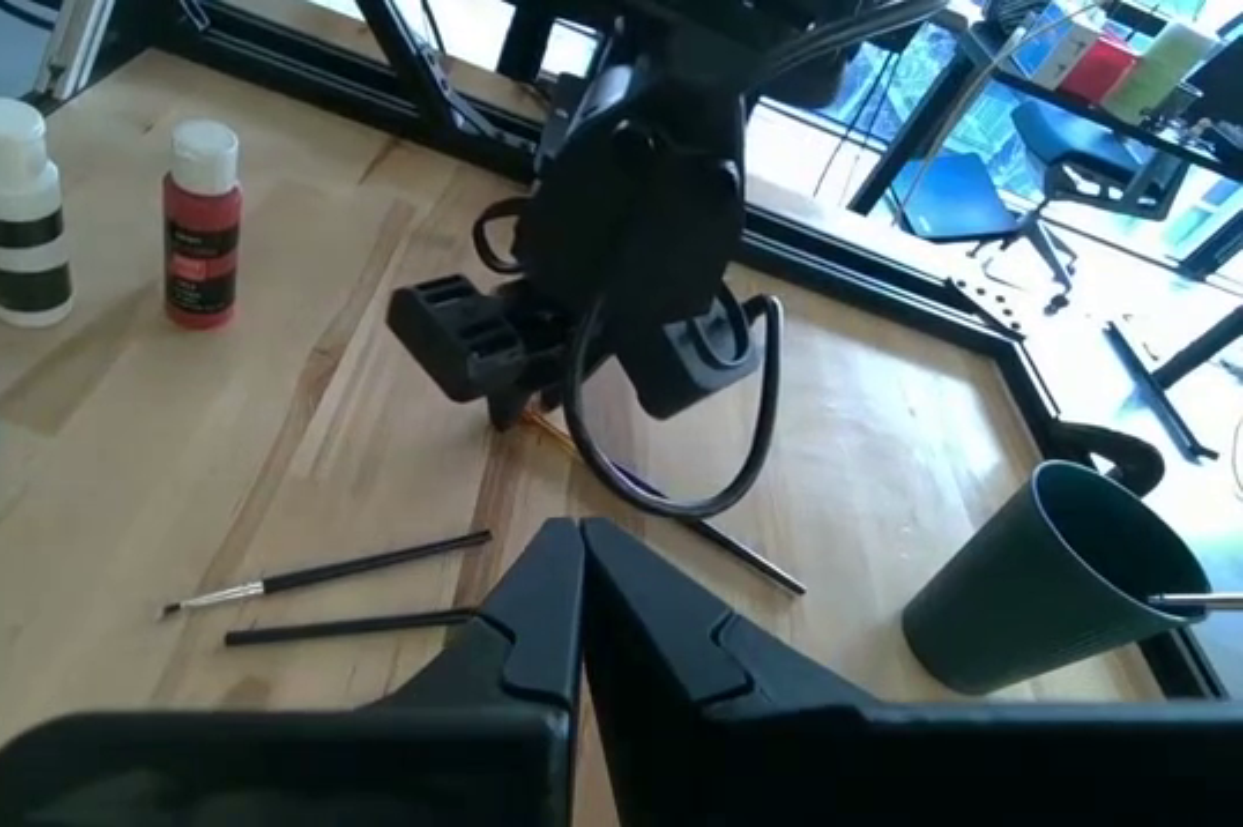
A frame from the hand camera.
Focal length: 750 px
### Using depth, how far is the cup at (1029,604) from the red bottle at (204,192)?
(1) 40 centimeters
(2) 17 centimeters
(3) 26 centimeters
(4) 62 centimeters
1

### Next: overall length of the red bottle at (204,192).
(1) 6 centimeters
(2) 10 centimeters
2

